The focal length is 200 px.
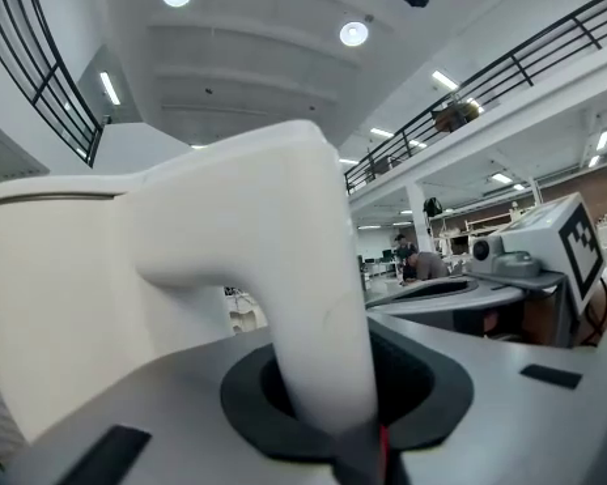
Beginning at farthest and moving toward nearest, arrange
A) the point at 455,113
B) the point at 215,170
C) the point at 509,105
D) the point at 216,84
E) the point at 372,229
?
the point at 372,229, the point at 216,84, the point at 455,113, the point at 509,105, the point at 215,170

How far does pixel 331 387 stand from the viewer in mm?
68

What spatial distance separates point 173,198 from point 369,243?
6675 millimetres

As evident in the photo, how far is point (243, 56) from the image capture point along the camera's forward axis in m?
3.091

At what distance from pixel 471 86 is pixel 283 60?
3.910m

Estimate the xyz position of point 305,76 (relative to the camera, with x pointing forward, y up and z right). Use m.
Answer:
(3.796, 3.933, -0.113)

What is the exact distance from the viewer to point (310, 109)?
489.9 cm

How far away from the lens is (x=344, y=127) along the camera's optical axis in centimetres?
531.0

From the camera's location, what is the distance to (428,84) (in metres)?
3.116

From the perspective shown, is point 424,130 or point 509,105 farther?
point 424,130

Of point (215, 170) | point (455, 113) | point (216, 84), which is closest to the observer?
point (215, 170)

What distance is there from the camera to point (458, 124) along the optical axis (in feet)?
8.155

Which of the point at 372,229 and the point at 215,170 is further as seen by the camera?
the point at 372,229

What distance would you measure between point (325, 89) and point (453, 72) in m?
3.133

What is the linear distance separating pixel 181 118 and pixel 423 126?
239.92 inches

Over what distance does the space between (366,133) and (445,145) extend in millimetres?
3081

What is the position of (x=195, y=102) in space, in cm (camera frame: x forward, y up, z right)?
(405.5, 336.4, -284.4)

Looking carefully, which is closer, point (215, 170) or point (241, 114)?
point (215, 170)

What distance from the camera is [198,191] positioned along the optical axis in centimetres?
6.8

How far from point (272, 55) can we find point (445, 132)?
3979 millimetres

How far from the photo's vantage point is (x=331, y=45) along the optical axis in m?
2.940

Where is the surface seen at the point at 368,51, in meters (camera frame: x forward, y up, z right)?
(2.972, 4.142, 1.217)

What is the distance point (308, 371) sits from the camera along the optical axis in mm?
67
